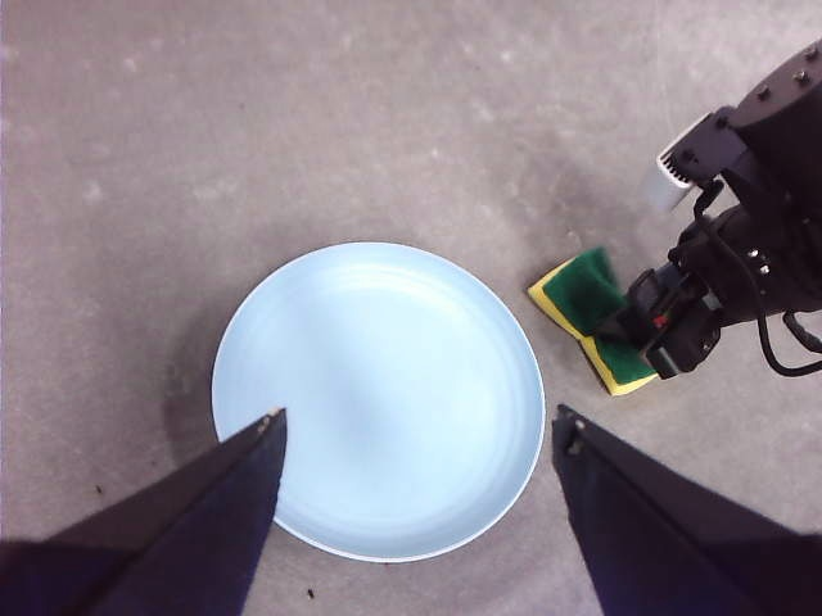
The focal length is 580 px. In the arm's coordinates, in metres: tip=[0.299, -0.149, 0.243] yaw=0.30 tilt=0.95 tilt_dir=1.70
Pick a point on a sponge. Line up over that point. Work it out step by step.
Sponge: pixel (578, 294)
Spot straight below the gripper: (325, 593)
Gap right in the picture: about 0.163 m
Gap up in the picture: about 0.193 m
Picture right, in the arm's axes = (cos(yaw), sin(yaw)) = (cos(0.30), sin(0.30)) = (0.955, 0.296)
Picture up, in the arm's axes = (-sin(yaw), cos(yaw)) = (-0.296, 0.955)
Move = gap right * picture right + gap up * picture up = 0.163 * (0.955, 0.296) + 0.193 * (-0.296, 0.955) = (0.099, 0.233) m
Target = tip + move = (0.299, -0.149) + (0.099, 0.233) = (0.398, 0.084) m
Length of the move = sqrt(0.099^2 + 0.233^2) = 0.253 m
Already lined up (within 0.02 m)? 0.253 >= 0.02, so no
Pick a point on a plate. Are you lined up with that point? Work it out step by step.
Plate: pixel (401, 368)
Spot straight below the gripper: (325, 593)
Gap right in the picture: about 0.038 m
Gap up in the picture: about 0.133 m
Picture right, in the arm's axes = (cos(yaw), sin(yaw)) = (cos(0.30), sin(0.30)) = (0.955, 0.296)
Picture up, in the arm's axes = (-sin(yaw), cos(yaw)) = (-0.296, 0.955)
Move = gap right * picture right + gap up * picture up = 0.038 * (0.955, 0.296) + 0.133 * (-0.296, 0.955) = (-0.003, 0.138) m
Target = tip + move = (0.299, -0.149) + (-0.003, 0.138) = (0.296, -0.011) m
Length of the move = sqrt((-0.003)^2 + 0.138^2) = 0.138 m
Lined up (within 0.02 m)? 0.138 >= 0.02, so no
